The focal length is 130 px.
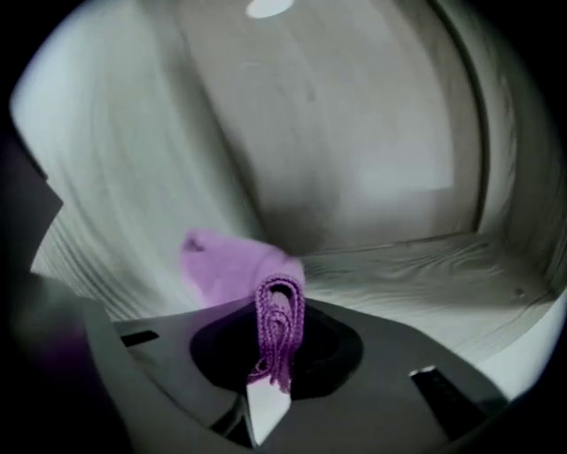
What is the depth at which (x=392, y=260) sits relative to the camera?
11.3cm

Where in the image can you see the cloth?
(232,264)

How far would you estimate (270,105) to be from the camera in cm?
9.1

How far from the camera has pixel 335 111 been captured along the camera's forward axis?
0.08m

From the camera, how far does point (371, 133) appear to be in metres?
0.08

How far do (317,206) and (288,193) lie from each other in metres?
0.03

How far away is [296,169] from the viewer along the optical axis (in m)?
0.12

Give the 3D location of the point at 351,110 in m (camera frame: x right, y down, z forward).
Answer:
(0.052, -0.089, 0.076)

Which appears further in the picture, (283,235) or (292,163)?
(283,235)

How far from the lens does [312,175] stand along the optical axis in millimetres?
115

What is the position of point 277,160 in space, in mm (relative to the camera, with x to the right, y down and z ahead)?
(-6, -61, 118)

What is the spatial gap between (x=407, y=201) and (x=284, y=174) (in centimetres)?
11.7

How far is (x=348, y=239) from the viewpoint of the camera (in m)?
0.14

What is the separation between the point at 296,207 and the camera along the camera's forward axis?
0.14 meters

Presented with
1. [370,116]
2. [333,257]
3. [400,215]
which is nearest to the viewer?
[370,116]

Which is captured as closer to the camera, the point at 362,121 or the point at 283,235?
the point at 362,121

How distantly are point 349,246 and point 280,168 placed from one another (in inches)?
4.34
